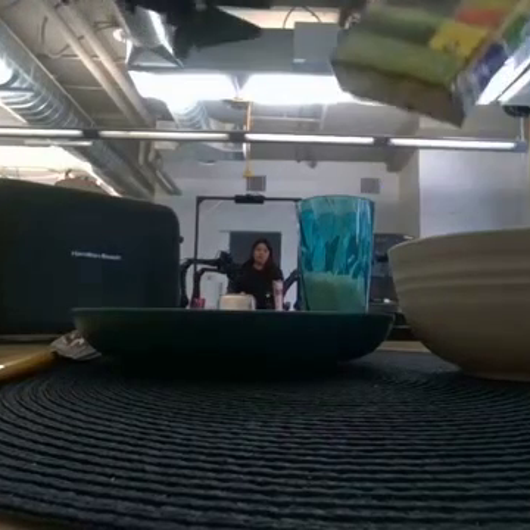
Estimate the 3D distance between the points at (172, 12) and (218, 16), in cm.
6.3
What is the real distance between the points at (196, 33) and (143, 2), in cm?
6.8
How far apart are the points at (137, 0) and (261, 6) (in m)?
0.129
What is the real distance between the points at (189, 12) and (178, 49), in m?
0.043
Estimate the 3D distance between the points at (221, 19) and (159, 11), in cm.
7.4
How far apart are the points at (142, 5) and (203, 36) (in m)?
0.072
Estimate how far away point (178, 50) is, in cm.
57.2
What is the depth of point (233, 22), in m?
0.555
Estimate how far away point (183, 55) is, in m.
0.580
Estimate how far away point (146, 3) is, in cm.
50.3
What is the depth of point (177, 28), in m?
0.565
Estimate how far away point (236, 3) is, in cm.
49.6
